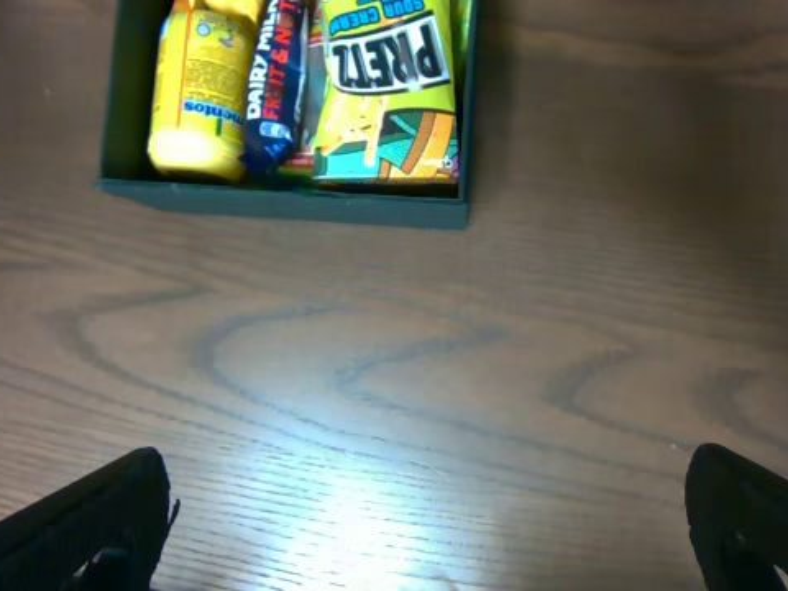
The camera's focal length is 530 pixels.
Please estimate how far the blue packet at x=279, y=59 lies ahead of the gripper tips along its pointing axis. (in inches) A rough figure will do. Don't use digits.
ten inches
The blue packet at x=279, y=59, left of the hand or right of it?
left
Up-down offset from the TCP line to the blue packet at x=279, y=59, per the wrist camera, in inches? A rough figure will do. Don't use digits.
up by three inches
